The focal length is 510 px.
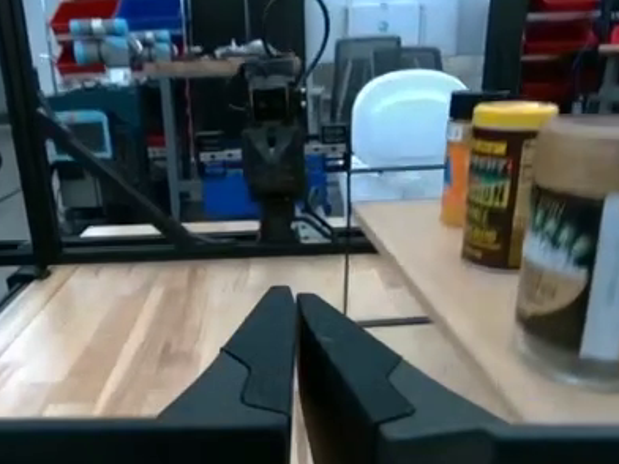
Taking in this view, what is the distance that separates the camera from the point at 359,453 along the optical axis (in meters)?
0.067

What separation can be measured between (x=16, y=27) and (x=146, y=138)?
2086 mm

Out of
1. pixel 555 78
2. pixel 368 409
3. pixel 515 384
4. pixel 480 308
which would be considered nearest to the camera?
pixel 368 409

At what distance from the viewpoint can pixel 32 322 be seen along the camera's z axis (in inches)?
23.05

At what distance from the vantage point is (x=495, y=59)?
14.578 ft

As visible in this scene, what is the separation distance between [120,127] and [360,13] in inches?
98.22

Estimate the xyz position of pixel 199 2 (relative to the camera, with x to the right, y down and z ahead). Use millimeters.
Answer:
(-765, -1595, 3462)

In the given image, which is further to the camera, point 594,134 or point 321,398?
point 594,134

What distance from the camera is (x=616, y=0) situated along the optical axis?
14.152ft

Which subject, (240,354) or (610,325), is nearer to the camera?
(240,354)

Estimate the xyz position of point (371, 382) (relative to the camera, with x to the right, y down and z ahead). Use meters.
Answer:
(0.008, 0.020, 0.069)

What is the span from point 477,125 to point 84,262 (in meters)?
0.632

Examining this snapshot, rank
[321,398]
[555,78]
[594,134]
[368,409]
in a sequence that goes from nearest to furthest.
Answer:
[368,409]
[321,398]
[594,134]
[555,78]

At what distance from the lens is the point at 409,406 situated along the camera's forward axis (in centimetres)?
6.3

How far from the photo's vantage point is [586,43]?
450.3cm

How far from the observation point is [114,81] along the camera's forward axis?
250.3 cm

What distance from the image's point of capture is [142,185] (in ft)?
8.846

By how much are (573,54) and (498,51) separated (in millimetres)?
662

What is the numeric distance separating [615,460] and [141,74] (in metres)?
2.795

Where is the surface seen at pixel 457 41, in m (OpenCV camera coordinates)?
(1.201, -1.572, 4.373)

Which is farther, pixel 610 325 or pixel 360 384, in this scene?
pixel 610 325

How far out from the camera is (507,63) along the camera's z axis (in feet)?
14.569

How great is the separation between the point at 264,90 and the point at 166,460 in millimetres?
588
